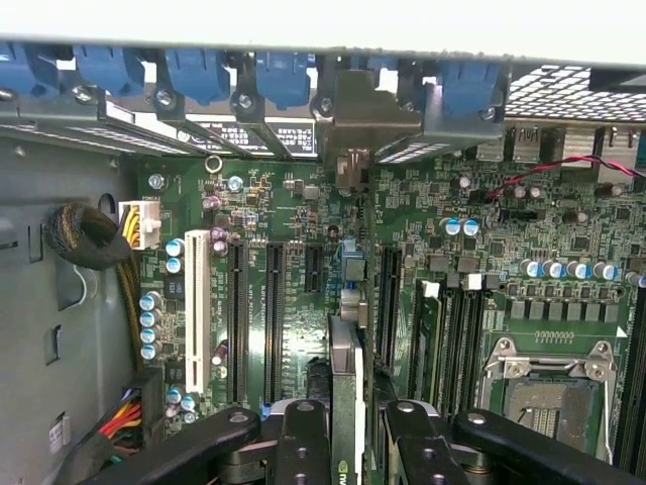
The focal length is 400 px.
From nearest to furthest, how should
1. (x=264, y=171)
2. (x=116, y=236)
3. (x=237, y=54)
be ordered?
(x=237, y=54), (x=116, y=236), (x=264, y=171)

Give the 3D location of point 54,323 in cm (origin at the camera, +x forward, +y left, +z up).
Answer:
(15.9, 10.9, -3.1)

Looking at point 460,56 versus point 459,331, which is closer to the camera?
point 460,56

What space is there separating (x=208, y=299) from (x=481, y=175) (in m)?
0.160

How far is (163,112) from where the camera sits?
100 mm

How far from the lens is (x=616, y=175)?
0.592 ft

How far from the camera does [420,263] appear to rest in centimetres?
21.5

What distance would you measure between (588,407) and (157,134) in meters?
0.263

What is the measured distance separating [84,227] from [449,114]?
142 mm

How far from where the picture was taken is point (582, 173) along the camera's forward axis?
0.619 ft

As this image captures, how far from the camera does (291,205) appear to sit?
21.1cm

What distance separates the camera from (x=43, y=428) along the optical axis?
0.156 m

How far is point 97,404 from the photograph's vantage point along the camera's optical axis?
19.1cm

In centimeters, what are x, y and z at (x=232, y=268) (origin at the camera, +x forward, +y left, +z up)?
(21.3, 4.8, -1.1)

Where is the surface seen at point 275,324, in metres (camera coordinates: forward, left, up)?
(0.218, 0.026, -0.043)

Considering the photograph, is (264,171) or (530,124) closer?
(530,124)

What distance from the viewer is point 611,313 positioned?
0.217 meters

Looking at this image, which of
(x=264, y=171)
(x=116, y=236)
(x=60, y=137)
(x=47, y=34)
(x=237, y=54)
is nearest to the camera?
(x=47, y=34)

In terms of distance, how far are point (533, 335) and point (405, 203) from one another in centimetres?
10.4

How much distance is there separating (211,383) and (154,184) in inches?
4.46

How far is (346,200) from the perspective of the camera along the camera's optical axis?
211 mm

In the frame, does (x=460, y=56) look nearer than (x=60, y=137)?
Yes

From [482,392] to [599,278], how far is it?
0.294 feet
